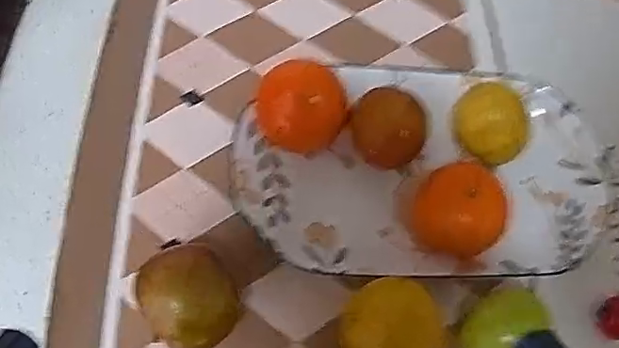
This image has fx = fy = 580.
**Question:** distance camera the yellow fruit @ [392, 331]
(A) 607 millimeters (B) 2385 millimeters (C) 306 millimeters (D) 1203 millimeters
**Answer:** C

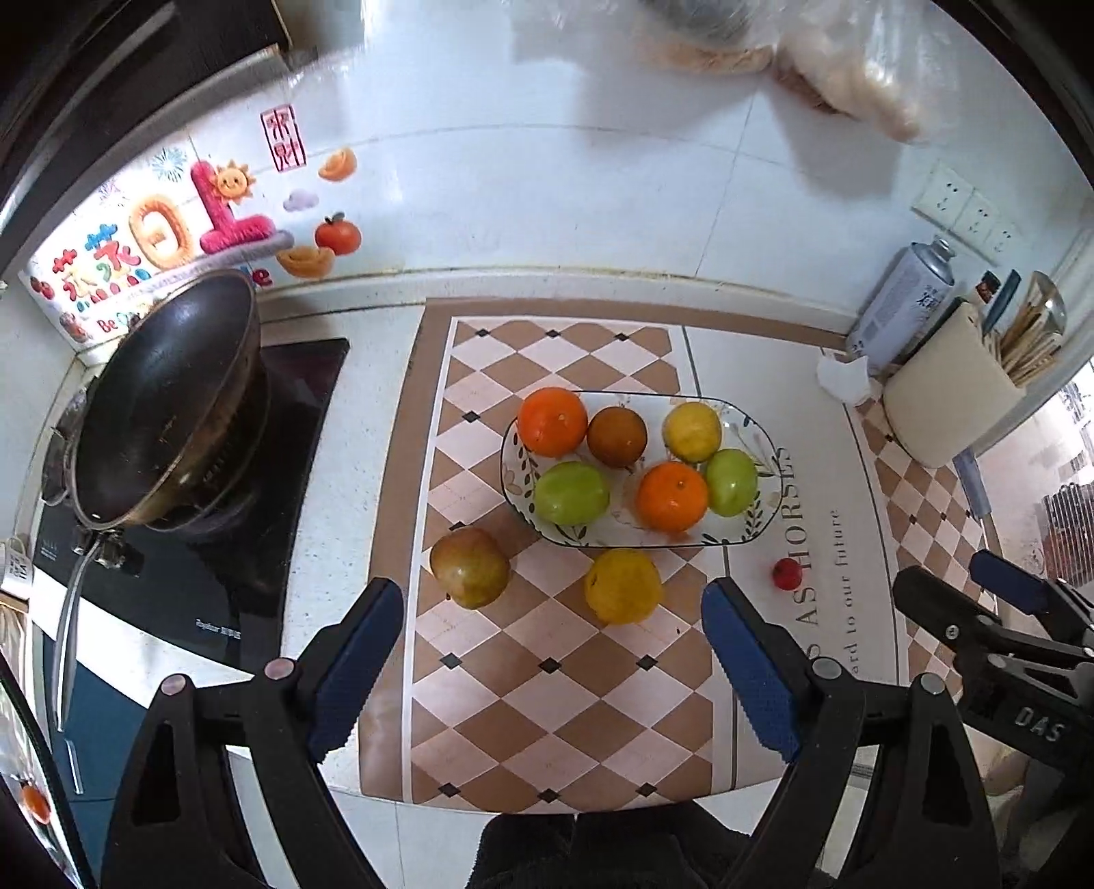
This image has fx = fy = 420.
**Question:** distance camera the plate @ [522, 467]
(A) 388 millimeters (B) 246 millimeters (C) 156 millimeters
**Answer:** A

